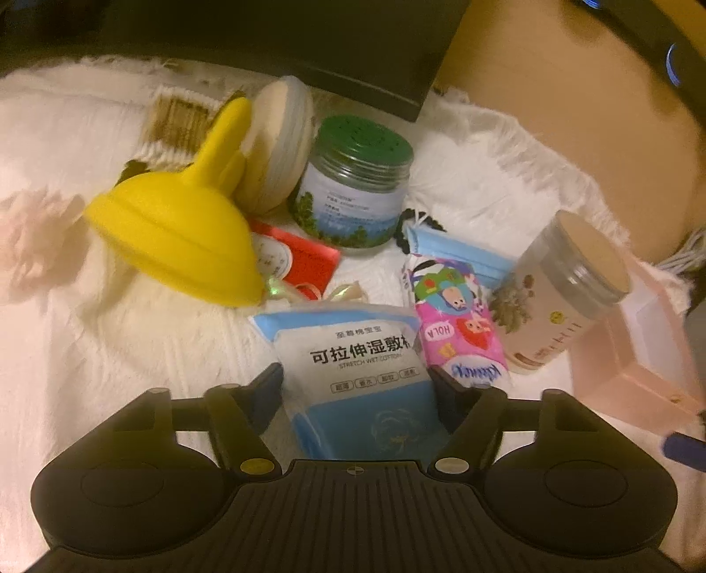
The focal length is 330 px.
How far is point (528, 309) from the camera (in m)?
0.199
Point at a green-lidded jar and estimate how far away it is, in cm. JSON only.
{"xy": [353, 190], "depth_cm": 19.3}
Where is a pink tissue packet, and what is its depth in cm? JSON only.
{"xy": [455, 326], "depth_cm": 19.5}
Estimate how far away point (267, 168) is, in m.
0.188
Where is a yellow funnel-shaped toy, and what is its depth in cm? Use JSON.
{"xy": [185, 225], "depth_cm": 12.7}
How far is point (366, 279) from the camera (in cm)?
22.9
